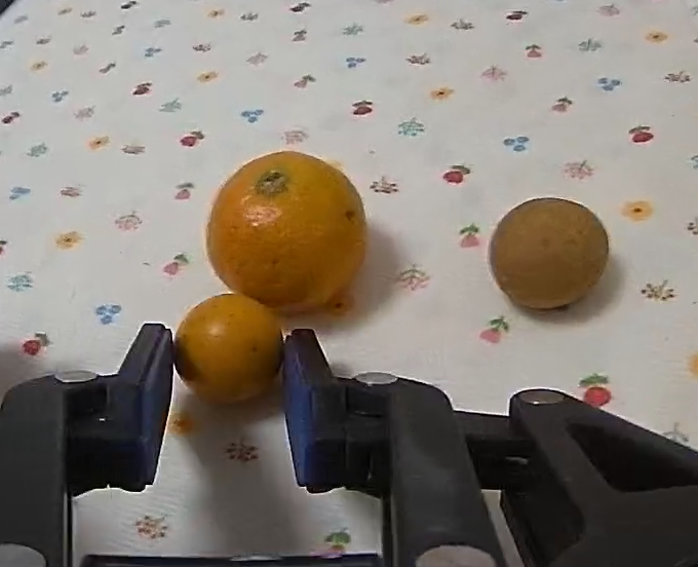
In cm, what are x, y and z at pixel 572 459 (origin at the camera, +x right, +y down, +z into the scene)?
(2.5, 2.0, 8.2)

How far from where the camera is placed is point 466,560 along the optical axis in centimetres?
6.4

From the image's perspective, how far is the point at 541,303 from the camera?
17.2 cm

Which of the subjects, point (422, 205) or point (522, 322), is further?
point (422, 205)

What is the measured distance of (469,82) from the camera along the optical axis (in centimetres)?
24.1

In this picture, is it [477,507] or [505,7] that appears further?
[505,7]

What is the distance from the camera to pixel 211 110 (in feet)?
0.838

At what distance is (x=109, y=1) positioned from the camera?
0.332 meters

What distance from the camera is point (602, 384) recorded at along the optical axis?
0.531 ft

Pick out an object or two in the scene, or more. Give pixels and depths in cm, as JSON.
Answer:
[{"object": "brown round fruit", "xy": [550, 252], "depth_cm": 16.6}, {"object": "small orange", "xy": [229, 346], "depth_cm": 13.9}, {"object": "big orange", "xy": [285, 231], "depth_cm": 17.0}]

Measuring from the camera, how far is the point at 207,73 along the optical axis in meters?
0.272

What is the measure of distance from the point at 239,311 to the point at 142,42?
0.200 m

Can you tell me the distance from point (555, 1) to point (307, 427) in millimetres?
218

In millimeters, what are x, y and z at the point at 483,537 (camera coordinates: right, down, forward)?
(13, 24, 68)

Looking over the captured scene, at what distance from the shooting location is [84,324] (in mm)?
198

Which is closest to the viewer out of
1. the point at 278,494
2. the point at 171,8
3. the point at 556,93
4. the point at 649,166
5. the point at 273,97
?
the point at 278,494

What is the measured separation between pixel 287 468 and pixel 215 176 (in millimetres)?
105

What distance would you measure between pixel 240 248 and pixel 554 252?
7.0 cm
